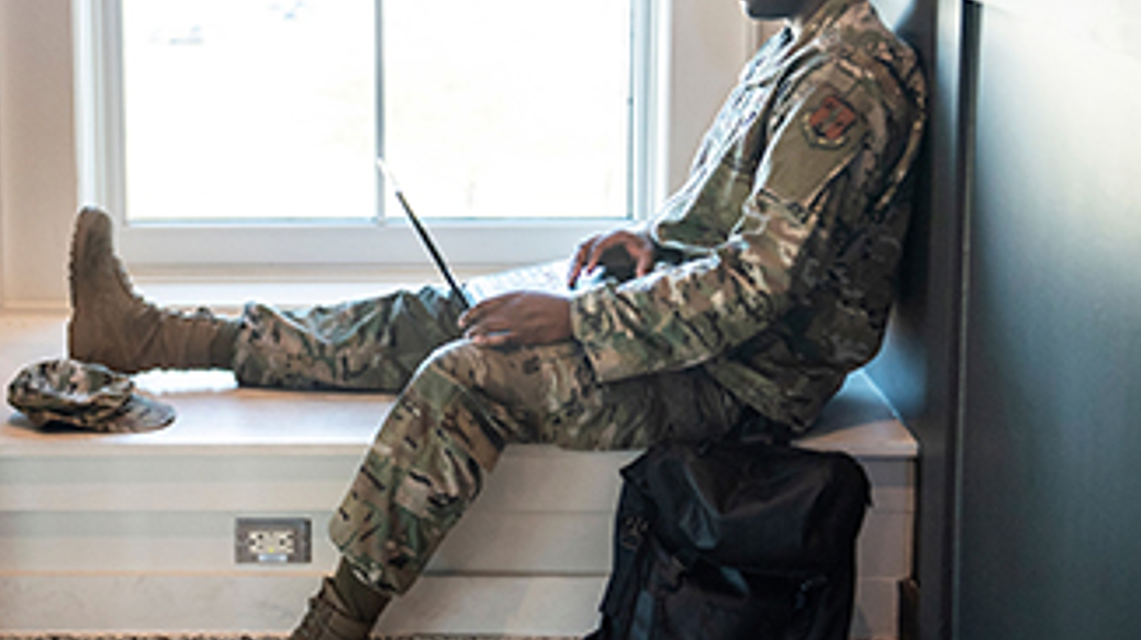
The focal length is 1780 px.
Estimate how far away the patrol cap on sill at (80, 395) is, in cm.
275.2
